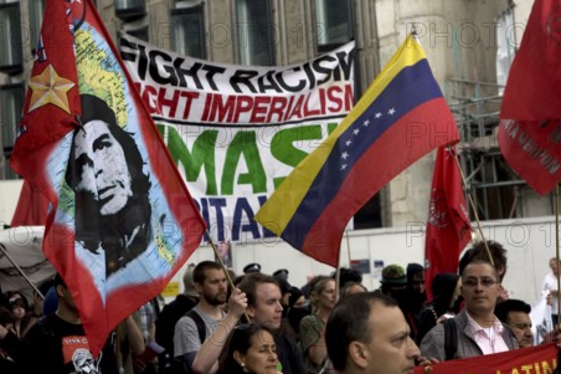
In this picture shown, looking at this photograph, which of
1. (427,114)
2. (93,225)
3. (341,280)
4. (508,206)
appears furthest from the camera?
(508,206)

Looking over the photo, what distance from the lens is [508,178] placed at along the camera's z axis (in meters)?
30.5

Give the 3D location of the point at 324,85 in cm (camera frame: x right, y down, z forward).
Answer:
(39, -91, 1301)

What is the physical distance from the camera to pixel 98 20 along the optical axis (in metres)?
9.34

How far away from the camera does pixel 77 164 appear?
8.81 metres

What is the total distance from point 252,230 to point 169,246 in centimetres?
326

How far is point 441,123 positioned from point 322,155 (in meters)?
0.92

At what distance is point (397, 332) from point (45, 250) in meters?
3.96

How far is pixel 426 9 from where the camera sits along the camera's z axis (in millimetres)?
32394

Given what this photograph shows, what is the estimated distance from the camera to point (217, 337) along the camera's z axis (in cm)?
809

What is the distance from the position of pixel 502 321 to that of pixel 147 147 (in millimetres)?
2521

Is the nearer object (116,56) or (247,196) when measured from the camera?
(116,56)

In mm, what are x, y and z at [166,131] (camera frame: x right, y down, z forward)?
(-919, -452, 11760)

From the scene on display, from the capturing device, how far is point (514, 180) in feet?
96.0

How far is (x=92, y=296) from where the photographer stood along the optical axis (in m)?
8.12

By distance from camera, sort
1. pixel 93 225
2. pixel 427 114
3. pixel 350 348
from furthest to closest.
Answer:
pixel 427 114 → pixel 93 225 → pixel 350 348

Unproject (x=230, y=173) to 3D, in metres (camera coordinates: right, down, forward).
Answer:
(-0.42, -0.11, 12.01)

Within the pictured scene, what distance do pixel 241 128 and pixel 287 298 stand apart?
2094 mm

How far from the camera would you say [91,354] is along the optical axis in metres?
7.87

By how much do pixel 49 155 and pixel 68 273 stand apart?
41.2 inches

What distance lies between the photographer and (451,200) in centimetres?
1308

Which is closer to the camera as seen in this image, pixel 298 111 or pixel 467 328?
pixel 467 328
